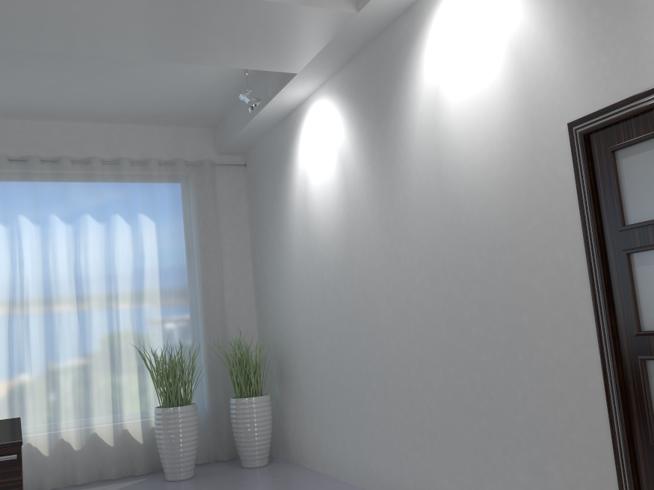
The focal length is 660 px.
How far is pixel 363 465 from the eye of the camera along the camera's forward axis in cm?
499

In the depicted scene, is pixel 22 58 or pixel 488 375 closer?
pixel 488 375

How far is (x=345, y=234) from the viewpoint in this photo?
5.15 meters

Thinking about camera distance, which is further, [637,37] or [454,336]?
[454,336]

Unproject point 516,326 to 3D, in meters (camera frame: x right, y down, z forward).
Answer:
(0.98, 0.42, 3.45)

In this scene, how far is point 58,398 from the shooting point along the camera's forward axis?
6110mm

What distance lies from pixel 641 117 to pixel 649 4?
1.47 ft

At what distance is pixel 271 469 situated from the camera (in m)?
6.02

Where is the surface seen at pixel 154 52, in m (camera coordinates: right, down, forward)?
(-1.18, -1.32, 4.53)

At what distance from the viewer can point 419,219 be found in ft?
13.9

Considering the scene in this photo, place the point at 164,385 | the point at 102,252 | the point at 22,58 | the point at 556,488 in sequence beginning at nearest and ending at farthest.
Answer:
1. the point at 556,488
2. the point at 22,58
3. the point at 164,385
4. the point at 102,252

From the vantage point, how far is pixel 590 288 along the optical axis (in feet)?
9.81

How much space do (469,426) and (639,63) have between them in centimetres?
214

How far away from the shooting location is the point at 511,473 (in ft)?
11.5

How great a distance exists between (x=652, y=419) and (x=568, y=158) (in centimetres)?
119

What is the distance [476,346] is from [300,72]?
2574mm

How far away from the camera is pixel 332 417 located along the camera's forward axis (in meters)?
5.45

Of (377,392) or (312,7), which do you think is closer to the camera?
(312,7)

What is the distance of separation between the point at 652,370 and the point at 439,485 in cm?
177

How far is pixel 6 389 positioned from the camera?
19.3 feet

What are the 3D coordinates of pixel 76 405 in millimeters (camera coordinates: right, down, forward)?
(-2333, 1494, 6121)

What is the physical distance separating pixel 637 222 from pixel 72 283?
5100 millimetres

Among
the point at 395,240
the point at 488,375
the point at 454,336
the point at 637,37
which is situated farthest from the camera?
the point at 395,240
